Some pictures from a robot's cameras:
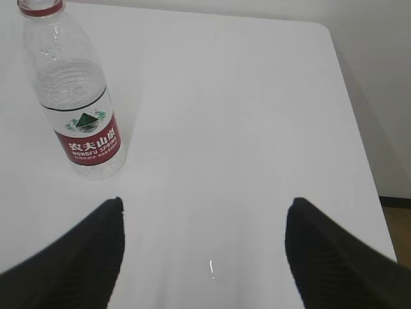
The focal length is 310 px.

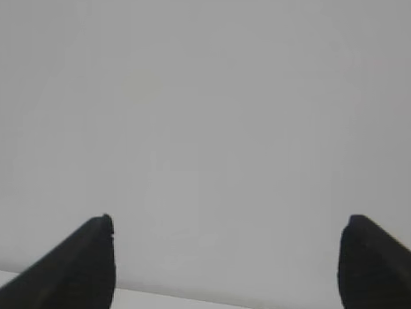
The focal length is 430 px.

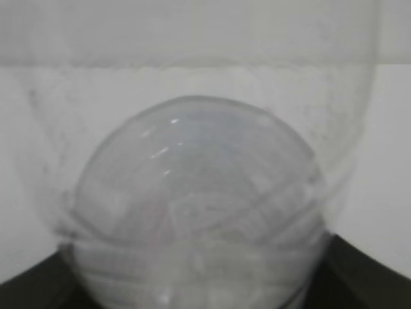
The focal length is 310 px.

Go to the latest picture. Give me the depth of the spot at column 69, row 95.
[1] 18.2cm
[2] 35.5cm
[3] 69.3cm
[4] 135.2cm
[2]
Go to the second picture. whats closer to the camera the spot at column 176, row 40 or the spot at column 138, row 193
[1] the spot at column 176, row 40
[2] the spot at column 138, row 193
[1]
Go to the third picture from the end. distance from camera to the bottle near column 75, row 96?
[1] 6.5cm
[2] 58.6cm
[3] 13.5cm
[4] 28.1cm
[4]
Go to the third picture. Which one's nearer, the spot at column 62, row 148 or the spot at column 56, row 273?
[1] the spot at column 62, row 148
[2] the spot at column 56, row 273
[2]
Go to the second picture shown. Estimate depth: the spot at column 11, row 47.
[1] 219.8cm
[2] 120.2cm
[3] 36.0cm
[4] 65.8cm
[4]
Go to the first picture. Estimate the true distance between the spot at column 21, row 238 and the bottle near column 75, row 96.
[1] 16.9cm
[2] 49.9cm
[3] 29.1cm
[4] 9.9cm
[1]
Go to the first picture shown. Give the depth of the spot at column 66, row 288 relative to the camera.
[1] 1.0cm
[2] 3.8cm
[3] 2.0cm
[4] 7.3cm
[4]
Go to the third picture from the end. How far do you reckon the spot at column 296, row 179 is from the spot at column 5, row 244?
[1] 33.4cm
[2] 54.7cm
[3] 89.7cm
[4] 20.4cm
[1]
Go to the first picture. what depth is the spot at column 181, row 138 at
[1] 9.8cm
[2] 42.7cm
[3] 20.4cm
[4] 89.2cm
[2]
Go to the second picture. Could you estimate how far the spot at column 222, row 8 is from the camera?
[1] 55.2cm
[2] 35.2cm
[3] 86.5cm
[1]
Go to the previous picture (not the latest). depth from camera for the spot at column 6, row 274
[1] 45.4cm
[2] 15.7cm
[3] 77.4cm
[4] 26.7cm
[3]
